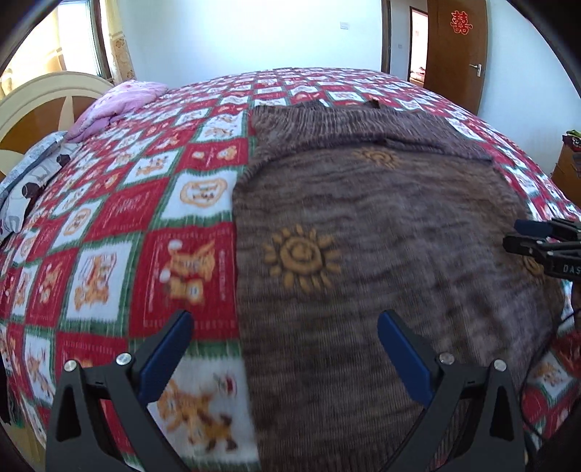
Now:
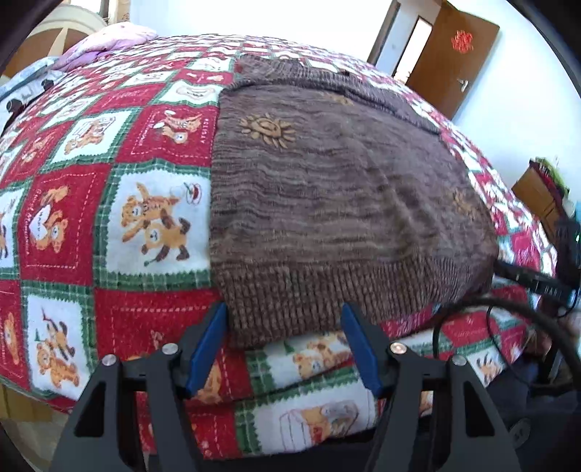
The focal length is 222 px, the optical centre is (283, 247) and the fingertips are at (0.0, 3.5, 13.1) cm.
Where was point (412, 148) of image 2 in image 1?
[476, 209]
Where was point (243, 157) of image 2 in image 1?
[277, 324]
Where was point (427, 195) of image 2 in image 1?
[500, 285]
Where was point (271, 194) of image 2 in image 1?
[318, 371]
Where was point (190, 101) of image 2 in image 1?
[198, 216]
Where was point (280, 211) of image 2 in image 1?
[331, 389]
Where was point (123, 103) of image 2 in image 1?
[123, 225]
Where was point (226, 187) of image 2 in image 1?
[264, 375]
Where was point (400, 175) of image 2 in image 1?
[471, 272]
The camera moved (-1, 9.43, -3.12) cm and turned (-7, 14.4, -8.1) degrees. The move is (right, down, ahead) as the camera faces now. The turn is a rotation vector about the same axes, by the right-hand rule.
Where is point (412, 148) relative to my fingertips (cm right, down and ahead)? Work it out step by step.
In image 1: (476, 209)
Lens distortion: too large to triangulate
Estimated depth ~ 24.3 cm
Right of the camera ~ 17.5 cm
Down from the camera ~ -13.4 cm
From the fingertips = (right, down, depth) - fingertips = (17.5, -13.4, 24.3) - (0.0, 3.5, 13.1) = (17.5, -16.9, 11.2) cm
Between the fingers? no
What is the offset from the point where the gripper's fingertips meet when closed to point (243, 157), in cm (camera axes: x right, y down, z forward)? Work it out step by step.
In image 1: (277, 324)
Lens distortion: small
Corrected for the turn = (277, 324) rotated by (7, -14.4, 8.1) degrees = (212, 292)
Shift in y = 292 - 157 = 135 px
Pixels from centre = 292 - 247 = 45 px
Depth = (focal length * move down - pixels from centre * move ahead) / shift = (222 * 9.43 - 45 * (-3.12)) / 135 = (2093.46 - (-140.4)) / 135 = 2233.86 / 135 = 16.5 cm
Right of the camera ~ -3.2 cm
Down from the camera ~ -7.2 cm
From the fingertips = (right, down, depth) - fingertips = (-3.2, -7.2, 16.5) - (0.0, 3.5, 13.1) = (-3.2, -10.7, 3.4) cm
Between the fingers? no
